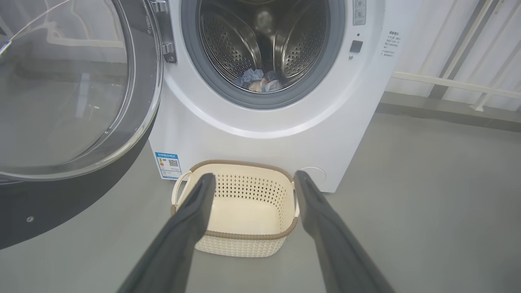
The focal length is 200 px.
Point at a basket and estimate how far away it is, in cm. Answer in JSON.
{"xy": [254, 216], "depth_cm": 57.8}
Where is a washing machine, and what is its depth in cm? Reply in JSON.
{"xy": [328, 43], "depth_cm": 40.2}
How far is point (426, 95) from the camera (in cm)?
140.4
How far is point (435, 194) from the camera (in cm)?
70.1
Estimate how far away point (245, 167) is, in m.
0.560
